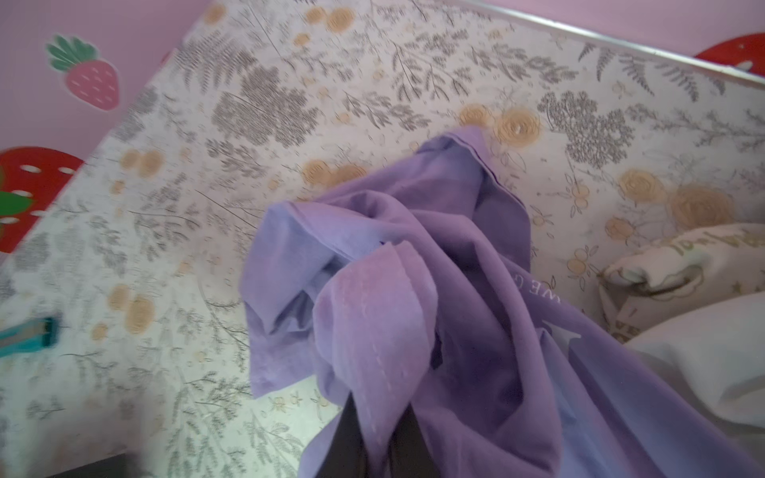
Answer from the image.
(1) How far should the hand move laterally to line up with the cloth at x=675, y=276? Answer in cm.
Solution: Right 18.0 cm.
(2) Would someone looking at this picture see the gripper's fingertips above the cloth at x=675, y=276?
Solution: No.
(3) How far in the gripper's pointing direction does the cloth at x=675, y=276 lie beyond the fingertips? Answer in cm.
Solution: Around 6.9 cm.
